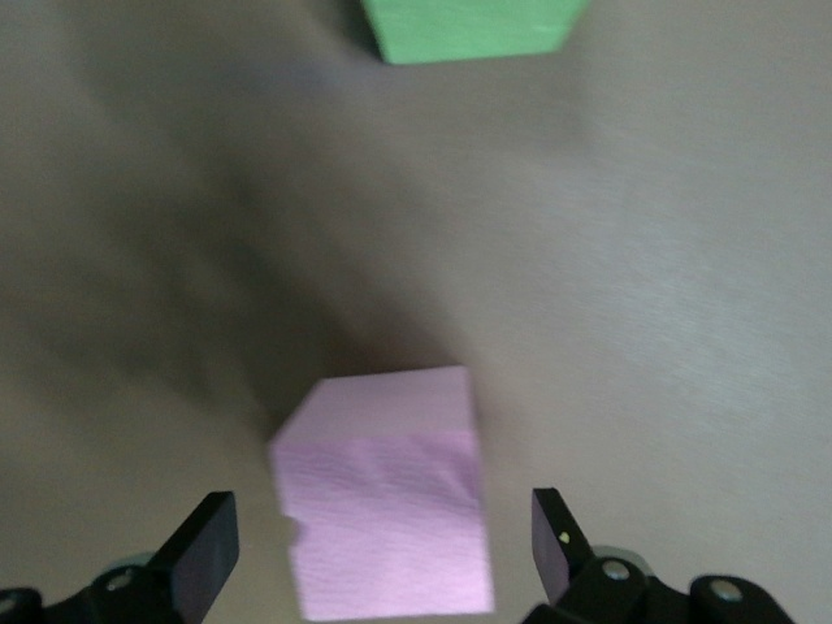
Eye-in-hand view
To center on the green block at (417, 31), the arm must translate right.
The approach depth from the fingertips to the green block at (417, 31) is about 0.005 m.
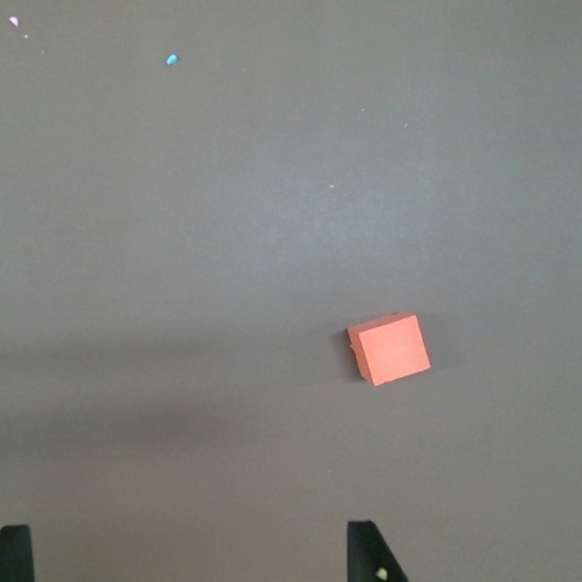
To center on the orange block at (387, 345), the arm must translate right.
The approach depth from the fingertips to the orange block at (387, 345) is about 0.392 m.
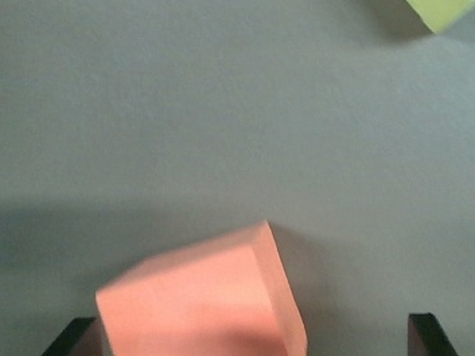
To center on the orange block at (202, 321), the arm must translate left.
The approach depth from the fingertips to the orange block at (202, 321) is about 0.022 m.
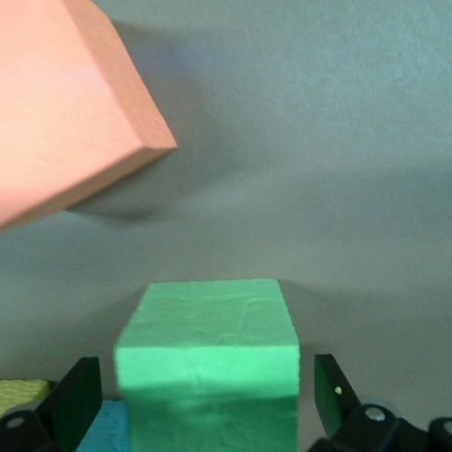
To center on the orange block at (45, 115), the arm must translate left.
